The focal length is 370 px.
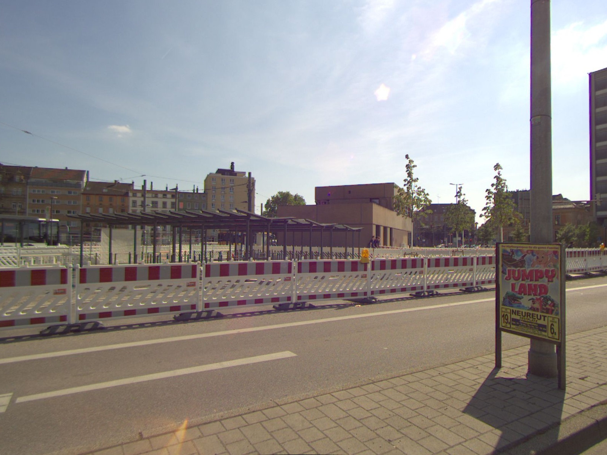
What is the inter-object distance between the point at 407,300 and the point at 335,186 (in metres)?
33.8

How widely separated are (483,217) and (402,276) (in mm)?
11156

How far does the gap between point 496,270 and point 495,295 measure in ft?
0.85

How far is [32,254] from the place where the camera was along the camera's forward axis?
16.3 meters

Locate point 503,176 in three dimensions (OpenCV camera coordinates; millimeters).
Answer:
(11589, -2819, 21690)

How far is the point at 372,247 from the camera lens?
2786 centimetres

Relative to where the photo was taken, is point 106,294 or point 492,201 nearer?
point 106,294

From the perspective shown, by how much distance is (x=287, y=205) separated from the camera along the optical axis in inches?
1355

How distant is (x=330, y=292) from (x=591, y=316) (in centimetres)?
517

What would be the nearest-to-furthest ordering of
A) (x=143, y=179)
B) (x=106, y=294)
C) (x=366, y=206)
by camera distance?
(x=106, y=294)
(x=366, y=206)
(x=143, y=179)

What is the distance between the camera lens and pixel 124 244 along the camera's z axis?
20.4 m

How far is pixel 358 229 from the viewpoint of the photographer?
3168cm

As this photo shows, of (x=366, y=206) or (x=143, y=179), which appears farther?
(x=143, y=179)

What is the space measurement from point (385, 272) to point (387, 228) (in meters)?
22.5

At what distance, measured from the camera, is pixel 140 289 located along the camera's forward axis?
468 inches

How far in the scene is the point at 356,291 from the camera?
9489mm

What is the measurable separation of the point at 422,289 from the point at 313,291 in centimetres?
355

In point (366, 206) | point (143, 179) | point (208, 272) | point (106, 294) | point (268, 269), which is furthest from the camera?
point (143, 179)

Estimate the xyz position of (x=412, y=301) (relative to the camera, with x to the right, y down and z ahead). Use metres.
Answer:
(2.59, 1.69, 8.85)

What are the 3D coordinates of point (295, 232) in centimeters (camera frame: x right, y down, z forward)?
(-72, 40, 3406)

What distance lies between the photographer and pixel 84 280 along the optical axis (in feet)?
21.5

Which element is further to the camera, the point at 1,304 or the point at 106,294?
the point at 106,294

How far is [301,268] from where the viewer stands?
8763 mm
